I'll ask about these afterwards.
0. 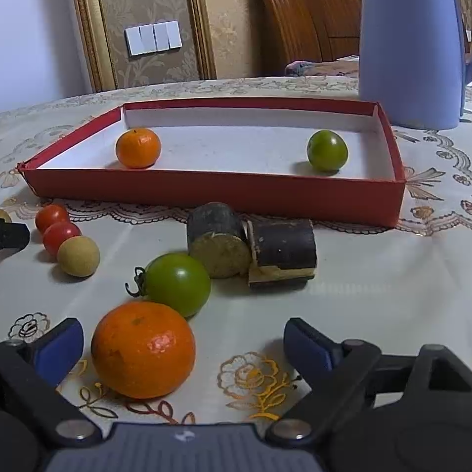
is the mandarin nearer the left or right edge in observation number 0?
Left.
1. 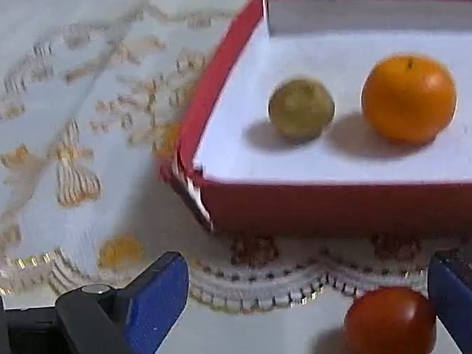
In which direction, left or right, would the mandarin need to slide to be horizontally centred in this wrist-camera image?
Left.
